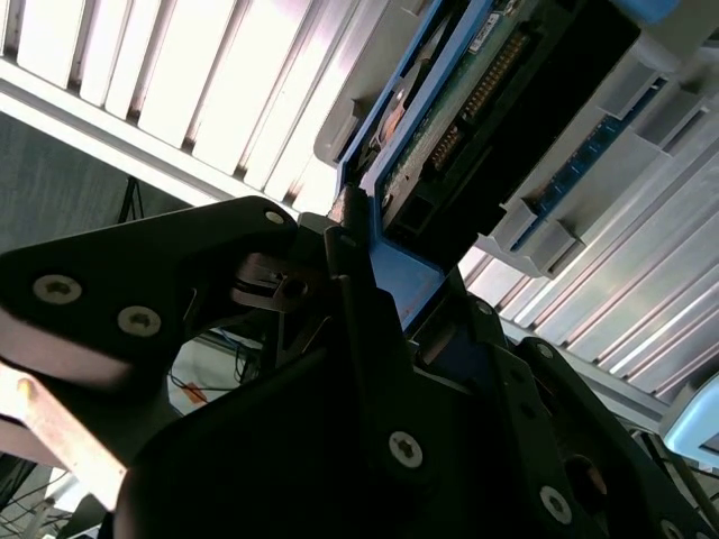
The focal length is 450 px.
Let me check the distance from the point at (x=143, y=247) to the point at (x=202, y=361). Use cm. 138.4
Please compare the point at (x=178, y=259) and the point at (x=343, y=211) and say which is nearer to the camera. point at (x=178, y=259)
How far are the point at (x=119, y=309) and the point at (x=178, y=259) from each other in cm? 1.7
